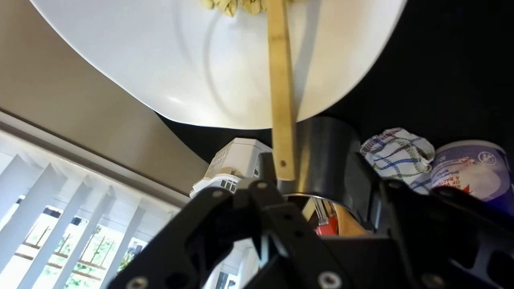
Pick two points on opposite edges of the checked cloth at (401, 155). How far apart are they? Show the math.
Real span ≈ 11.6 cm
Edges: (366, 140), (431, 169)
Span in pixels = √((431 - 366)² + (169 - 140)²) = 71 px
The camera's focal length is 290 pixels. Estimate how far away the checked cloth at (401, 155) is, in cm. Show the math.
Distance from the camera = focal length × real span / span in pixels = 290 × 11.6 / 71 = 47.4 cm
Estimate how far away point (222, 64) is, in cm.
35.3
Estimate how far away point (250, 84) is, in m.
0.344
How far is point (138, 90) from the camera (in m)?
0.318
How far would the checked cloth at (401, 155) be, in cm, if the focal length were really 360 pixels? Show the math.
Distance from the camera = focal length × real span / span in pixels = 360 × 11.6 / 71 = 58.8 cm
